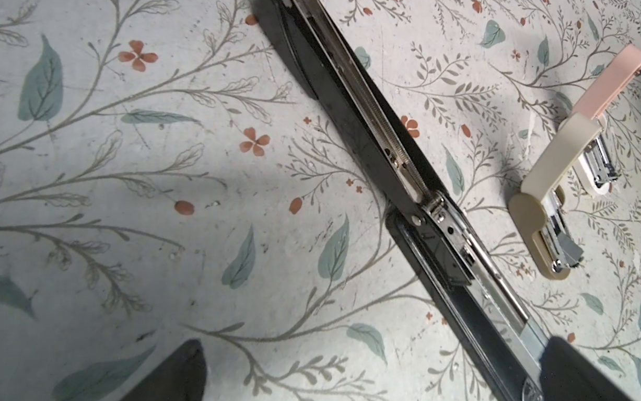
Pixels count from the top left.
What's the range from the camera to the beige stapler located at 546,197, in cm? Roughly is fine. 21 centimetres
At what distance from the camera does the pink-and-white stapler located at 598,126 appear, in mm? 171 millimetres
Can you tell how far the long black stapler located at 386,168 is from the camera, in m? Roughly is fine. 0.18 metres
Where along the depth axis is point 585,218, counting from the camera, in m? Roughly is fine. 0.25 metres
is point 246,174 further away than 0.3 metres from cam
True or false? false
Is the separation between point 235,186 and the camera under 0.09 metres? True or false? false
